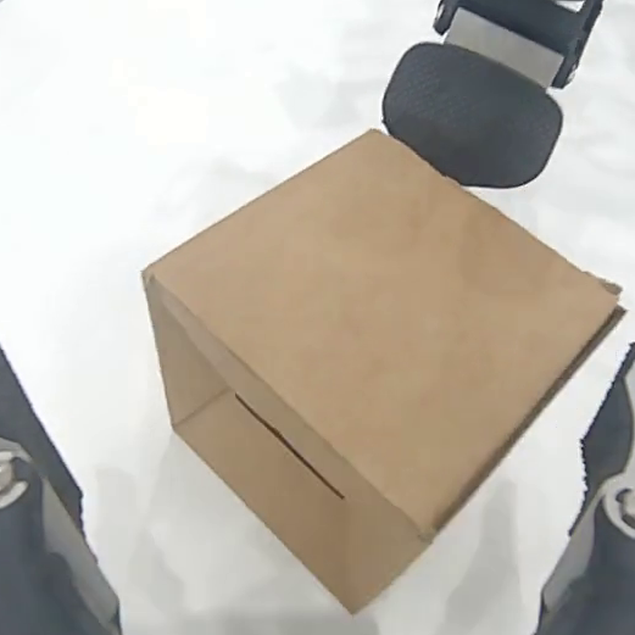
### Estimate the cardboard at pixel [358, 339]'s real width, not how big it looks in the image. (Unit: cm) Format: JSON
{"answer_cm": 10.7}

